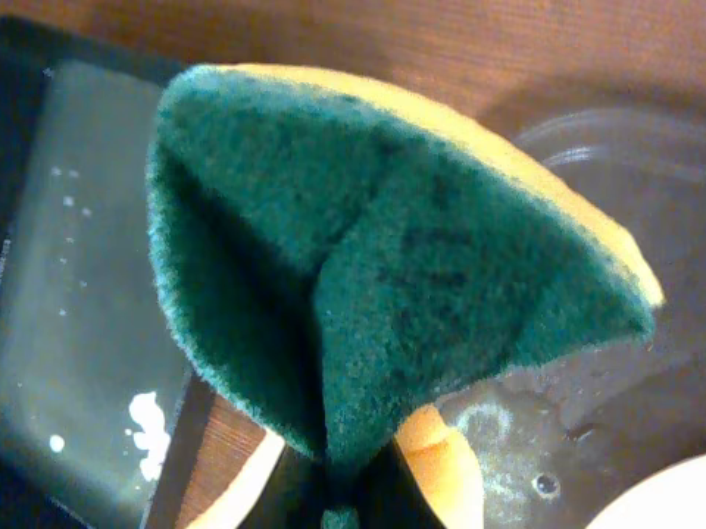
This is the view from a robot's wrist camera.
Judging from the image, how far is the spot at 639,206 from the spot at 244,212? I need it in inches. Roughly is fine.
Roughly 6 inches
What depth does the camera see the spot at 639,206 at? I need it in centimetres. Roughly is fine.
Roughly 18 centimetres
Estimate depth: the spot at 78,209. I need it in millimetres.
Roughly 274 millimetres
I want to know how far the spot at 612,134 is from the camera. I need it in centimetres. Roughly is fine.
Roughly 18 centimetres
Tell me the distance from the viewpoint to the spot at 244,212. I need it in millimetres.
Roughly 64 millimetres
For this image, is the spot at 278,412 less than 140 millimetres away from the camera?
Yes
